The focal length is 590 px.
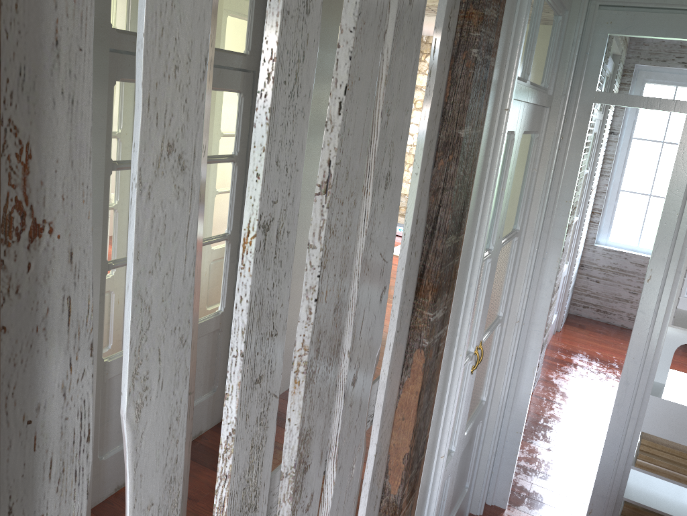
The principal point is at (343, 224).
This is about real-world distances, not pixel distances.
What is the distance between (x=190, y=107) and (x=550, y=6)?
80.5 inches

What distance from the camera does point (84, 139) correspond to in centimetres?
50

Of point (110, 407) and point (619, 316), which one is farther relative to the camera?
point (619, 316)

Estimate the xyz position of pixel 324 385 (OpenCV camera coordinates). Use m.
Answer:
(-0.03, 0.29, 1.07)

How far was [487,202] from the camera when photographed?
1.68 metres

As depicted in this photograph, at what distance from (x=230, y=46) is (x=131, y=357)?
19.2 feet

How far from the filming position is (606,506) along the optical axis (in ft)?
9.53

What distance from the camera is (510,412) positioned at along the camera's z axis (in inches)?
120

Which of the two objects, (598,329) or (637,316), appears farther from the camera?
(598,329)

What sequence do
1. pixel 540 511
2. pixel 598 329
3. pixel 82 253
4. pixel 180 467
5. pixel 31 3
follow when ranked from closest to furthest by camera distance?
pixel 31 3 → pixel 82 253 → pixel 180 467 → pixel 540 511 → pixel 598 329

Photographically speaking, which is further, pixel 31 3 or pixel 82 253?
pixel 82 253

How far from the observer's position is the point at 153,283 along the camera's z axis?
0.62 metres

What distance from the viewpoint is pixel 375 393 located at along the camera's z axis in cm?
139

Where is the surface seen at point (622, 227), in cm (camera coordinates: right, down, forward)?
(296, 3, 629)

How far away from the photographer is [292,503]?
1.05 m

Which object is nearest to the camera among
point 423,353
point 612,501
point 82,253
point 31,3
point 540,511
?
point 31,3

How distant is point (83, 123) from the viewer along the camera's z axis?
1.62ft

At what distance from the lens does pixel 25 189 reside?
46cm

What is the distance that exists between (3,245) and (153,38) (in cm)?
23

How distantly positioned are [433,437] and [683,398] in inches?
66.0

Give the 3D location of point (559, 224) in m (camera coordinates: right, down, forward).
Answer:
(1.03, 0.00, 2.83)

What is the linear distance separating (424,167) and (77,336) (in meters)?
0.90

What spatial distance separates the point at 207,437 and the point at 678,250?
2.66 m
